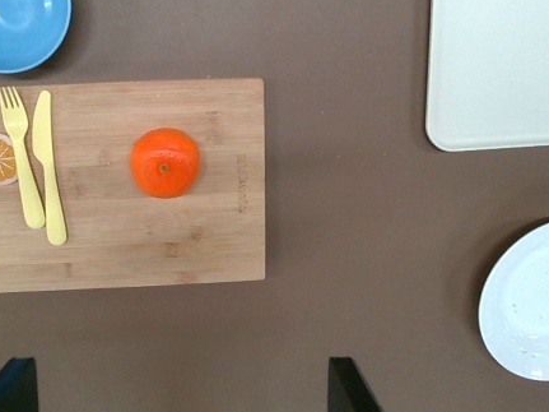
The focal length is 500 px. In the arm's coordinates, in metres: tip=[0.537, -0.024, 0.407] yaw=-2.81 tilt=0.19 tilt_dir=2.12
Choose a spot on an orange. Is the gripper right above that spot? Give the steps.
Orange: at (164, 162)
Where the gripper would land: (190, 149)
Error right in the picture ≈ -0.026 m
Error up in the picture ≈ -0.010 m
Picture right, in the arm's axes = (cos(yaw), sin(yaw)) = (cos(-2.81), sin(-2.81)) = (-0.946, -0.326)
Picture up, in the arm's axes = (-sin(yaw), cos(yaw)) = (0.326, -0.946)
Move = error right × picture right + error up × picture up = -0.026 × (-0.946, -0.326) + (-0.010) × (0.326, -0.946) = (0.021, 0.018) m
New position = tip + move = (0.537, -0.024) + (0.021, 0.018) = (0.558, -0.006) m
Distance to move = √(0.021² + 0.018²) = 0.028 m
Lined up (within 0.02 m)? 0.028 ≥ 0.02, so no
